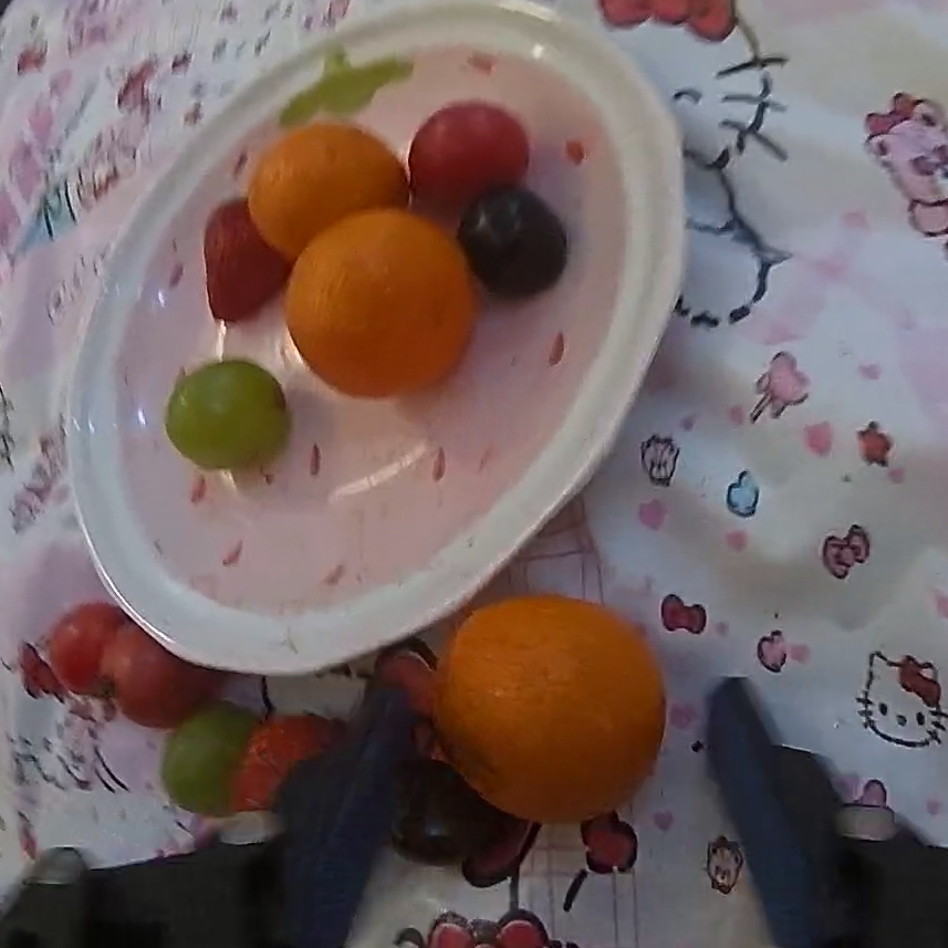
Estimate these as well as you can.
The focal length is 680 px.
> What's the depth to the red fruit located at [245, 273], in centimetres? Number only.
17.5
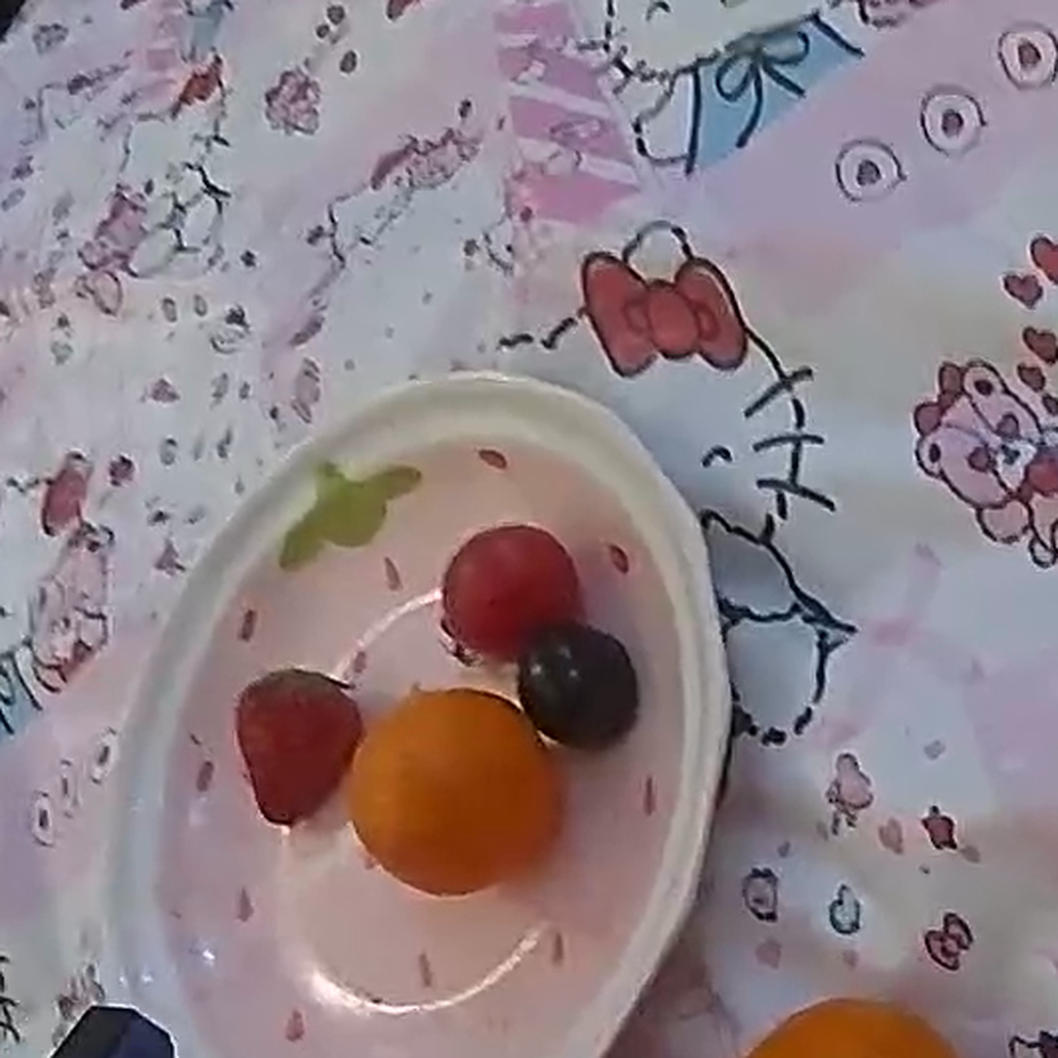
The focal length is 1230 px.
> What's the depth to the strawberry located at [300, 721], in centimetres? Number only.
29.8
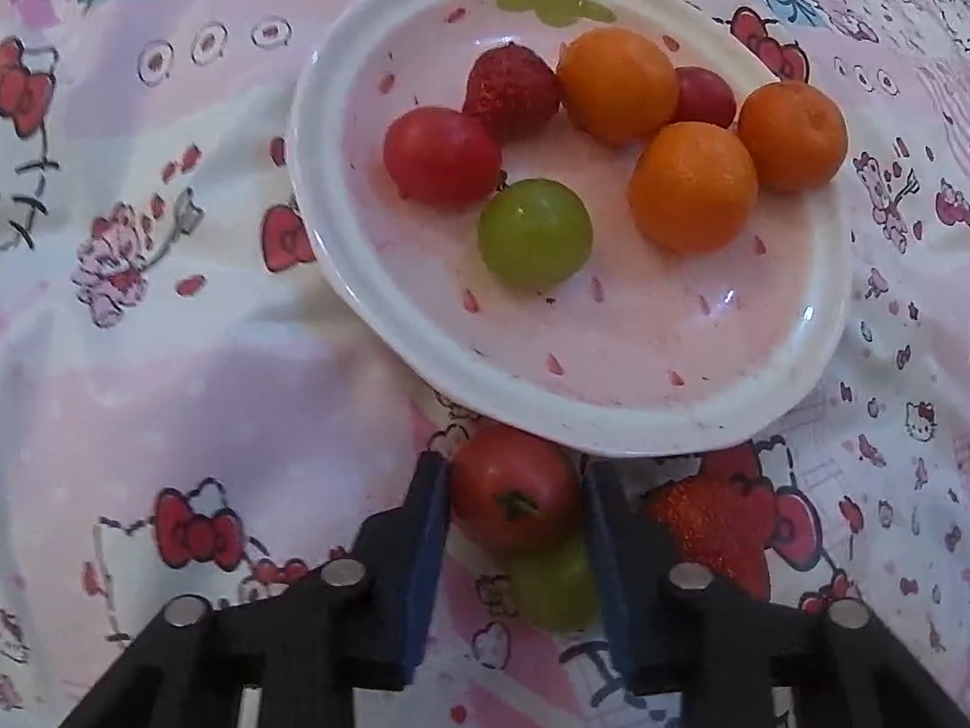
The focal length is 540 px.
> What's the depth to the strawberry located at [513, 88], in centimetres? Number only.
15.6
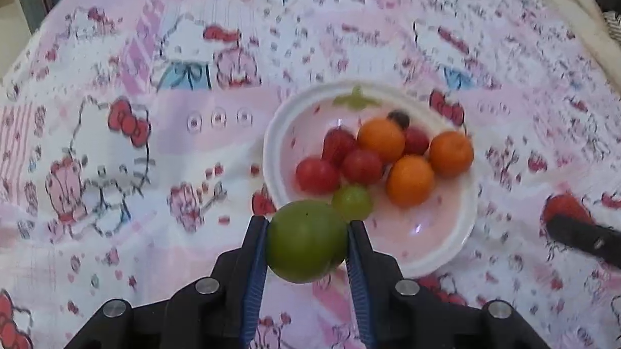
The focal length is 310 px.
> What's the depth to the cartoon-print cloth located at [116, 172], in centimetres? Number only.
21.5
